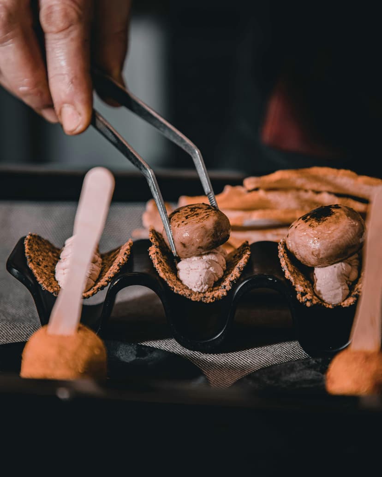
For my lab report, what is the width of the metal tweezers? 2.6 cm
